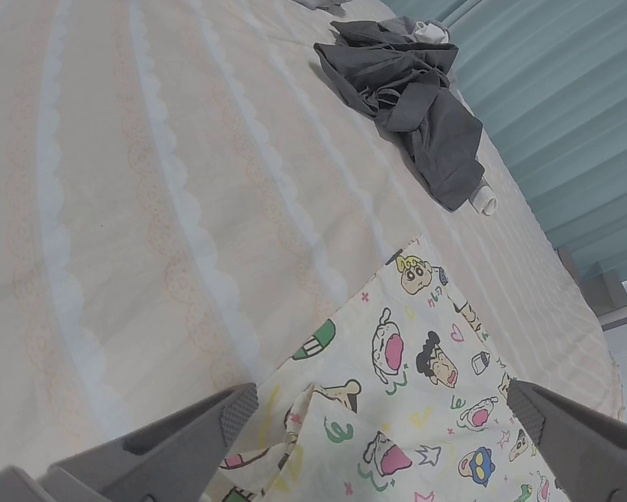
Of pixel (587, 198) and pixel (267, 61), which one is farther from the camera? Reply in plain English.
Ranking pixel (267, 61) and pixel (587, 198) by depth, the farther comes out as pixel (587, 198).
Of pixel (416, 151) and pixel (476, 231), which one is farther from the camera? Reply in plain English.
Ranking pixel (476, 231) and pixel (416, 151) by depth, the farther comes out as pixel (476, 231).
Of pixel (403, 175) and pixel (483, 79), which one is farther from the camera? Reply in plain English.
Ranking pixel (483, 79) and pixel (403, 175) by depth, the farther comes out as pixel (483, 79).
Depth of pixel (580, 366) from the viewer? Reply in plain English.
From the lens, pixel (580, 366) is about 39.2 centimetres away.
